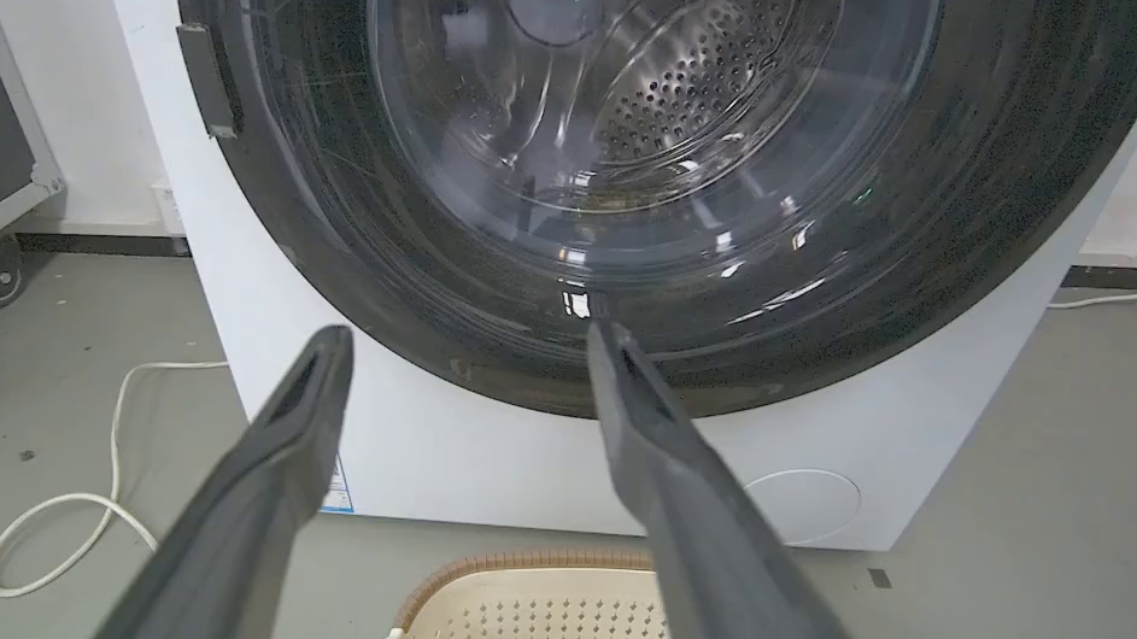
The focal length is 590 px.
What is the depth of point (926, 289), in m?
0.336
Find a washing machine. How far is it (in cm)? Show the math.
Pixel: (730, 118)
Endpoints: (182, 218), (1092, 218)
Span in the image = 1092 − 182 = 910 px
Physical span ≈ 59.0 cm
Depth = focal length × physical span ÷ span in the image = 590 × 59.0 ÷ 910 = 38.3 cm
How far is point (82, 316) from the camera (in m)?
0.978
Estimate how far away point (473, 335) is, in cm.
40.2
